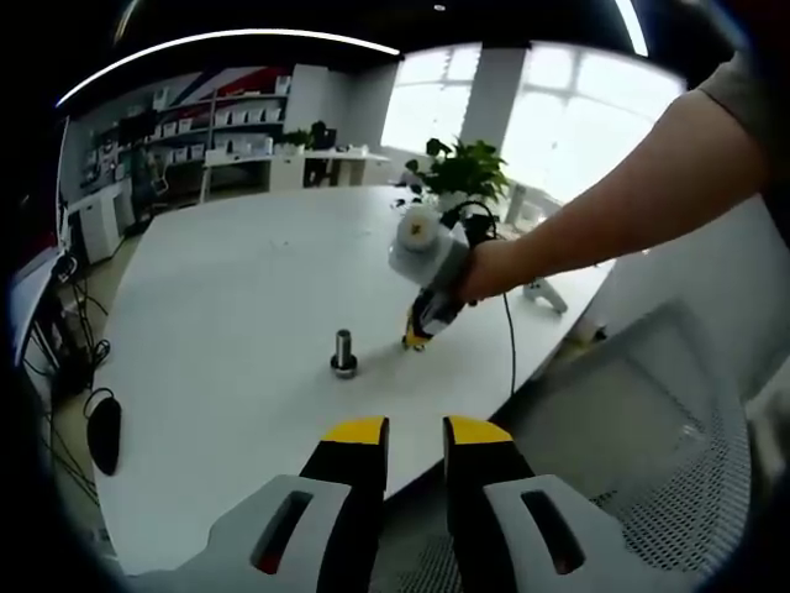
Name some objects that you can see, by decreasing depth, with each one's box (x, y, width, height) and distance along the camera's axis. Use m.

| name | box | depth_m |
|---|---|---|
| green potted plant | [279, 130, 33, 24] | 2.682 |
| white desk | [200, 151, 190, 52] | 2.493 |
| green potted plant | [405, 138, 104, 73] | 0.930 |
| white game controller | [523, 278, 45, 36] | 0.594 |
| white desk | [96, 188, 514, 385] | 0.343 |
| metal bolt | [331, 329, 26, 49] | 0.315 |

